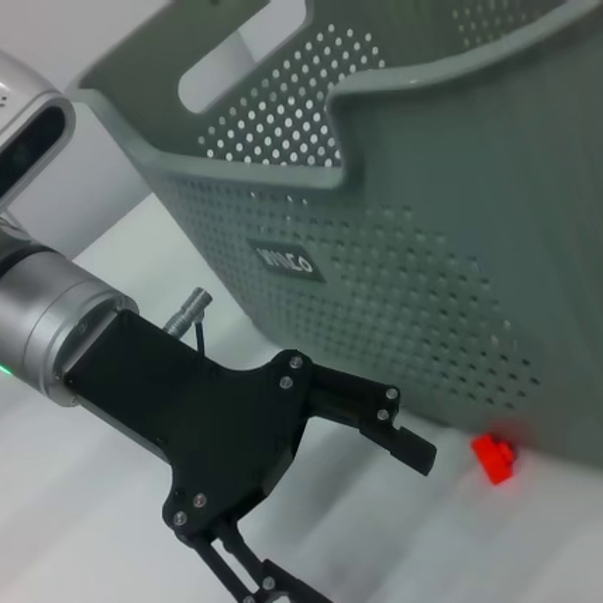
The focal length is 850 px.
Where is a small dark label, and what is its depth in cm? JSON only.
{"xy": [283, 264], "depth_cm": 40.7}
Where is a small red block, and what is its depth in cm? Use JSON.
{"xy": [495, 457], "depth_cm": 37.5}
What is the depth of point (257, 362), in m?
0.551
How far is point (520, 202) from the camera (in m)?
0.256
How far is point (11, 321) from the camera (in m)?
0.356
